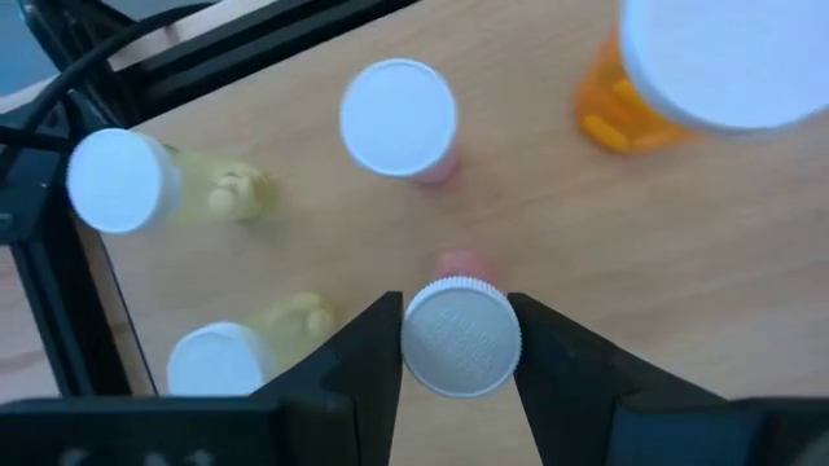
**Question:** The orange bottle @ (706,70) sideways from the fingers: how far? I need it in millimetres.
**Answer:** 45mm to the right, approximately.

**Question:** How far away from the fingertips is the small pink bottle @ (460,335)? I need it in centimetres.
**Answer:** Distance is 1.7cm.

